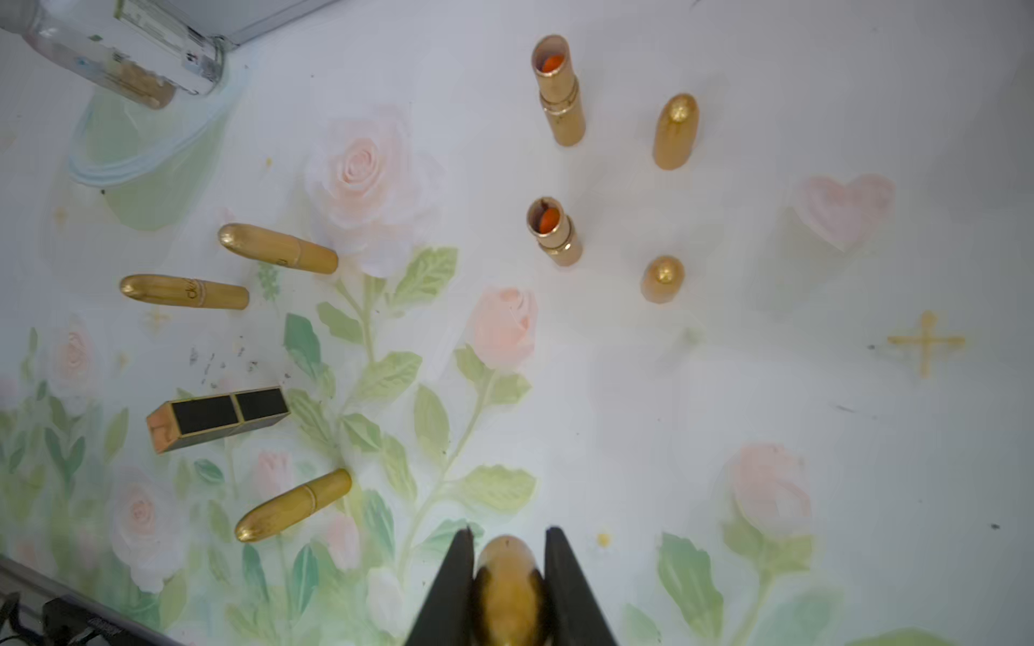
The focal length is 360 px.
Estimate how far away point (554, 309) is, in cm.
21.5
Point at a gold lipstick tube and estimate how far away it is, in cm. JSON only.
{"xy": [256, 243], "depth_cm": 20.8}
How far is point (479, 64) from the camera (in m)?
0.230
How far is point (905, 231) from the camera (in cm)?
16.4
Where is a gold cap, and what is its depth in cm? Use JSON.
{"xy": [680, 115], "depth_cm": 16.0}
